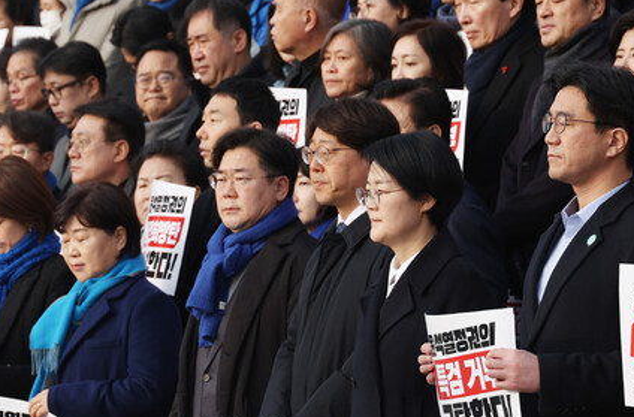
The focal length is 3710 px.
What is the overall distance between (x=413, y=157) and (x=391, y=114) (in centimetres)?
89

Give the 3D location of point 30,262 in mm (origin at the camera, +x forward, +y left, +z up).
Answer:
(14132, 1093, -206)

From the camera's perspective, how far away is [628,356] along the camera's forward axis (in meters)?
8.90

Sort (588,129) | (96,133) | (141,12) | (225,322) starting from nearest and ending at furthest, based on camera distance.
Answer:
1. (588,129)
2. (225,322)
3. (96,133)
4. (141,12)

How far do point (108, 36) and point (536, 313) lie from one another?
1080cm

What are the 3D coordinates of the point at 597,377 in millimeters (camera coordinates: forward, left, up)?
(9504, -716, -432)

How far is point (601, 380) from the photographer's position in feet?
31.2

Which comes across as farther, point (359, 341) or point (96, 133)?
point (96, 133)

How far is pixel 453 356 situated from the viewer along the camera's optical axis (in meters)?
9.81

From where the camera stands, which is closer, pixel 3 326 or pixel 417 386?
pixel 417 386

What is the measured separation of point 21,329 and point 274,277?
1.77 m

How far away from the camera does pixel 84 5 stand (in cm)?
2151

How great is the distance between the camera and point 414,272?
10.8 m

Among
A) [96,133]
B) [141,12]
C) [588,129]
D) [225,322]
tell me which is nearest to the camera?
[588,129]

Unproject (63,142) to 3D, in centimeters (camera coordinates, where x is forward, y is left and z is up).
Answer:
(1761, 121, 31)

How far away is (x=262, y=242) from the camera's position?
12.8 m

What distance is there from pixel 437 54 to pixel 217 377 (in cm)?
180

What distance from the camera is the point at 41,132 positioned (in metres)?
16.7

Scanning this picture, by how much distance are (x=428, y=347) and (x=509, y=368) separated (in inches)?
23.2

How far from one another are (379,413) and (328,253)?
1306mm

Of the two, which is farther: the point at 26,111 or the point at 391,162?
the point at 26,111

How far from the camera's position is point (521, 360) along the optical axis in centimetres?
951

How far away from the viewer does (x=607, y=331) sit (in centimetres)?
978
